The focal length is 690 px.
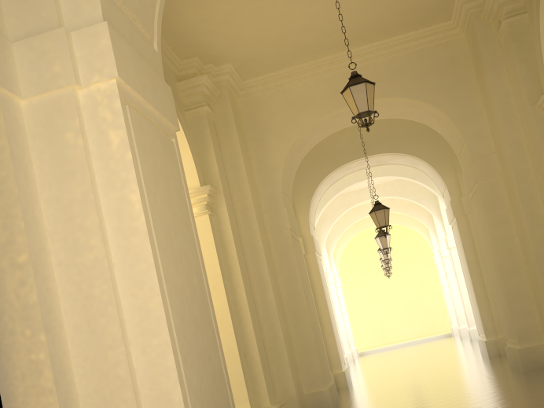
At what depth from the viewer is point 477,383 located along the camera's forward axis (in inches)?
474

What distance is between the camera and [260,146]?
1373cm

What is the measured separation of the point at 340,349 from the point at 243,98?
301 inches

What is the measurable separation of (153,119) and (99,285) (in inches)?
65.2

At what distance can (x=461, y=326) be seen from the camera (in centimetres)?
2907

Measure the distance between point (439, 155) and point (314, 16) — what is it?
7.01 metres

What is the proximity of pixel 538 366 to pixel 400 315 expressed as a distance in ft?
88.0

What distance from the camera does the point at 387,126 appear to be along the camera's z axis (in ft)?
58.8

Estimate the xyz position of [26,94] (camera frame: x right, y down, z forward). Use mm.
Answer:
(-1768, -777, 5058)

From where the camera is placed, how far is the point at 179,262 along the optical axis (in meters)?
5.45

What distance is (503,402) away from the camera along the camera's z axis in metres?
9.20

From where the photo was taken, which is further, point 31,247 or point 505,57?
point 505,57

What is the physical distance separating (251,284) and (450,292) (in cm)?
1925

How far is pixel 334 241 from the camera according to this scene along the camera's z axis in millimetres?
30640

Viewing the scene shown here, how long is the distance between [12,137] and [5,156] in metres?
0.16

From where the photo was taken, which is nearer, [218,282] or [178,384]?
[178,384]

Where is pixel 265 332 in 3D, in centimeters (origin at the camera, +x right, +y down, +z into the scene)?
(-12, 230, 1211)

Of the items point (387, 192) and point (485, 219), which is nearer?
point (485, 219)

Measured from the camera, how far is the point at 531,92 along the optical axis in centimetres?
1124

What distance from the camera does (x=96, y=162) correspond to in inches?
198

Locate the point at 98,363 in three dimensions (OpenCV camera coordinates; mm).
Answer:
(-1204, 1105, 4676)

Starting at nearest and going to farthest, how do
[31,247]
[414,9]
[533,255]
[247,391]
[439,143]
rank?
[31,247], [247,391], [533,255], [414,9], [439,143]

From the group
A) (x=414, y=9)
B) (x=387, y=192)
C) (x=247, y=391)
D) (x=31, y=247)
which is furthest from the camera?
(x=387, y=192)
